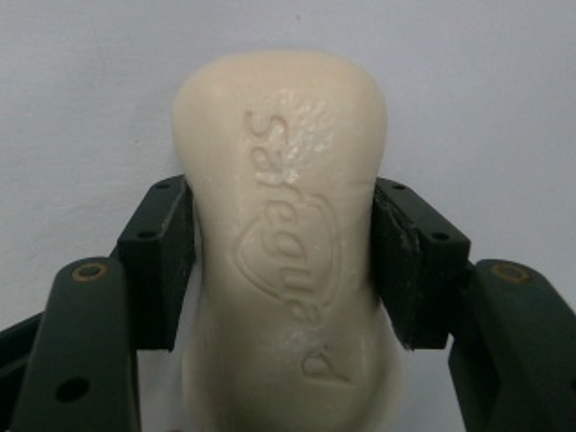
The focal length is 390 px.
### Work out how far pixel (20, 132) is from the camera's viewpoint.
10.3 cm

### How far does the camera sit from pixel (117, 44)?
10.8 cm

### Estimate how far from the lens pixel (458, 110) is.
12.3 cm

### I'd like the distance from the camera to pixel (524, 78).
12.7 cm

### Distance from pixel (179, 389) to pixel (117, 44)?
9.9 cm

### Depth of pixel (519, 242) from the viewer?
12.4 cm

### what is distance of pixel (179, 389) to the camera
10.2 cm

